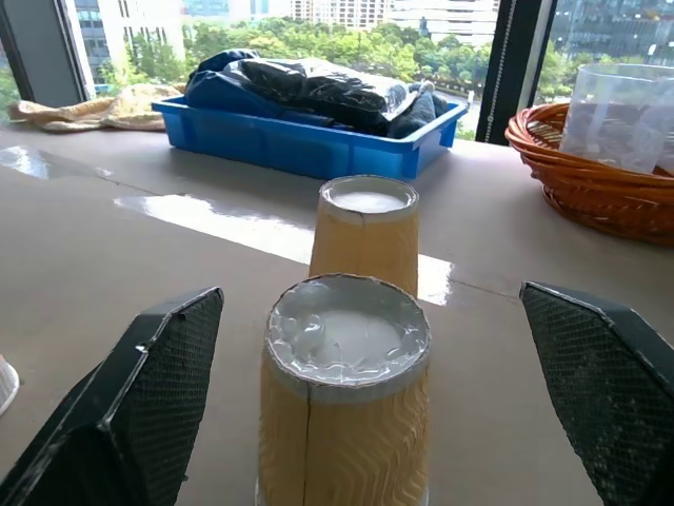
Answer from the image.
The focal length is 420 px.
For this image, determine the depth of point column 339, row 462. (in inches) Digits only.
4
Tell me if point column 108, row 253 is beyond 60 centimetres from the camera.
no
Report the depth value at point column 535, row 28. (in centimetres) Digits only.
61
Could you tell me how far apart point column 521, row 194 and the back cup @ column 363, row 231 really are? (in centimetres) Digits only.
30
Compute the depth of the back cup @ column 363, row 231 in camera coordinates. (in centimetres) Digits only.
19
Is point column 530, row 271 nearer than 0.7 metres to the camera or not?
yes
